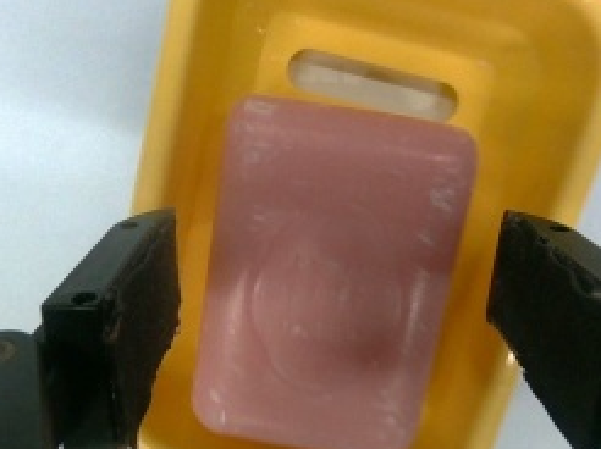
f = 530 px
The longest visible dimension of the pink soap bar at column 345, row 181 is 0.08 metres.
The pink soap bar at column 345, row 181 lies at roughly 0.11 metres from the camera.
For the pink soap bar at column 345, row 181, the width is 0.05 metres.
